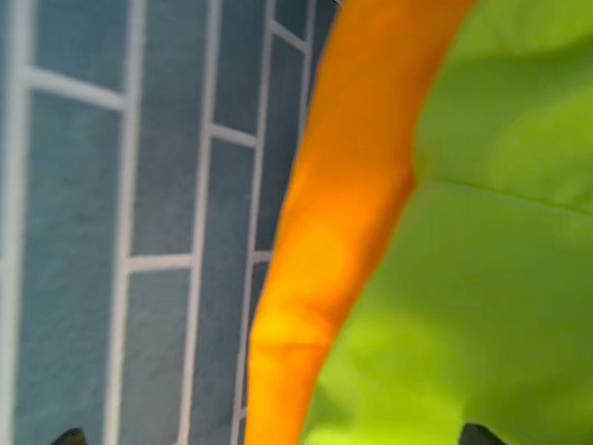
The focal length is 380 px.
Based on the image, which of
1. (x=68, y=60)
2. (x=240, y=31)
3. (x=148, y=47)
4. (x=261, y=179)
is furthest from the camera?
(x=261, y=179)

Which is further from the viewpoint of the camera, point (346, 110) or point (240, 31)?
point (240, 31)

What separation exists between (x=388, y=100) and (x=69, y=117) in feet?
0.404

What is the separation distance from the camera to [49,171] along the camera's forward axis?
13.7 cm

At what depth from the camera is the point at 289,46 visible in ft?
0.758

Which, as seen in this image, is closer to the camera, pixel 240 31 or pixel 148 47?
pixel 148 47

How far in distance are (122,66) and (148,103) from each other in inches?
0.70

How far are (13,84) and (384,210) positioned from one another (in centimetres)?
13.8

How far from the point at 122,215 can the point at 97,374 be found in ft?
0.219

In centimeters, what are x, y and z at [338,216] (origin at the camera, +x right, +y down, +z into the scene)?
(1.5, -0.2, 14.7)

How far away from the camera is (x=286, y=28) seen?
0.226m

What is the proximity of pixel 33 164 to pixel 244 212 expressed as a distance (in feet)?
0.367

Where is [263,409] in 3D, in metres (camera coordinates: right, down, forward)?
(-0.016, 0.080, 0.172)

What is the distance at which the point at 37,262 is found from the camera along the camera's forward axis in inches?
5.47

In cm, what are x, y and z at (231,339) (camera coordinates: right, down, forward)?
(-4.0, 6.7, 22.8)

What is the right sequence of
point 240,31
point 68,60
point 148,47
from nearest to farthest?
point 68,60 → point 148,47 → point 240,31

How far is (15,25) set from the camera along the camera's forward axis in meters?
0.124

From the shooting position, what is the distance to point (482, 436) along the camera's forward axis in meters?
0.087

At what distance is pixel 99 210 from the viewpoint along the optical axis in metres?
0.155

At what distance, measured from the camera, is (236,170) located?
0.213 metres

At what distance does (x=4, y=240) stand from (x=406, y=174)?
0.147 m

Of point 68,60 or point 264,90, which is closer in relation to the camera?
point 68,60

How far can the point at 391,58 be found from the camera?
14.6cm
